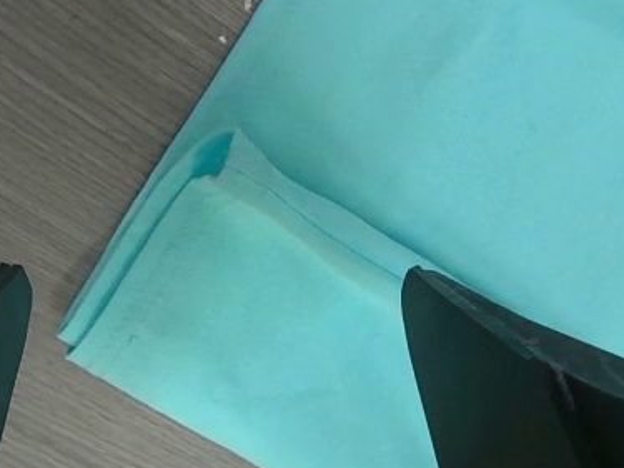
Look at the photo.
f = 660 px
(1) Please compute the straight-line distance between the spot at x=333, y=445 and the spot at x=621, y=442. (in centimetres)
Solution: 19.3 cm
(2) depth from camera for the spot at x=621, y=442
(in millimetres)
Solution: 75 mm
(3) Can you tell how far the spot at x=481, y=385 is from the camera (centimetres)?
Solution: 11.1 cm
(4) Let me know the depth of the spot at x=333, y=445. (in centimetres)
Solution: 25.8 cm
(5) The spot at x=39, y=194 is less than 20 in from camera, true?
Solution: yes
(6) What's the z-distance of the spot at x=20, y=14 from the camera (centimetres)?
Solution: 19.8 cm
